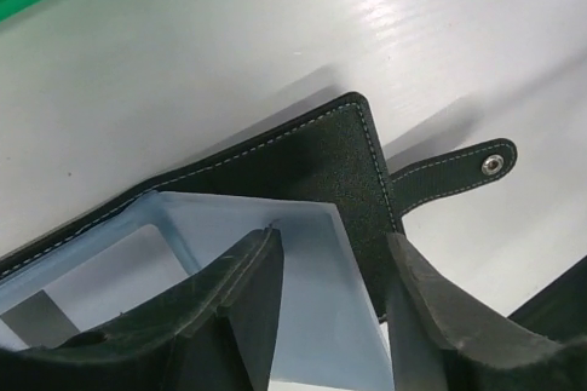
Q1. lateral offset of the card holder at <309, 161> from the gripper fingers? Tell me briefly.
A1. Probably 9 millimeters left.

Q2. gap between jaw tips and the small metal stud at <495, 161>? Tell me briefly.
A2. The gap is 112 millimeters.

Q3. What is the projected distance from the fingertips to the card holder at <309, 161> along the approach direction? Tell me briefly.
A3. Estimated 38 millimeters.

